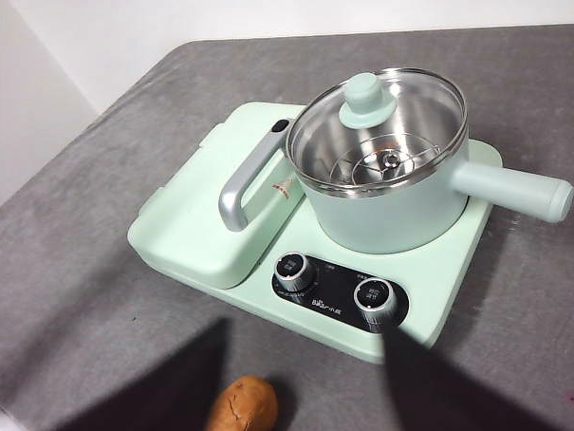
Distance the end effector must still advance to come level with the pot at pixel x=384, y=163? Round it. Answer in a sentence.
To be level with the pot at pixel x=384, y=163, the gripper must still advance 0.27 metres.
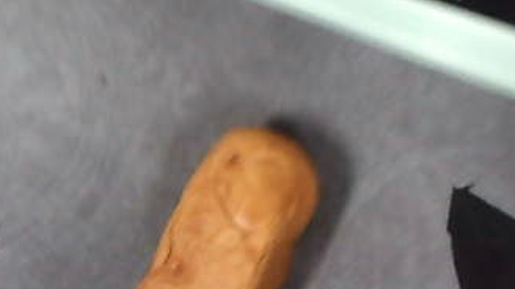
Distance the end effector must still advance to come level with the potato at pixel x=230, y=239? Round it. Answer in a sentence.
To be level with the potato at pixel x=230, y=239, the gripper must still advance 0.12 metres.
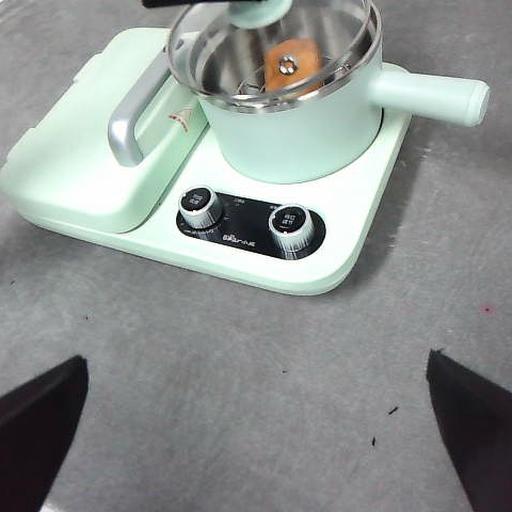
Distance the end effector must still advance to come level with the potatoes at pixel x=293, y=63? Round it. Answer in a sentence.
To be level with the potatoes at pixel x=293, y=63, the gripper must still advance 0.29 metres.
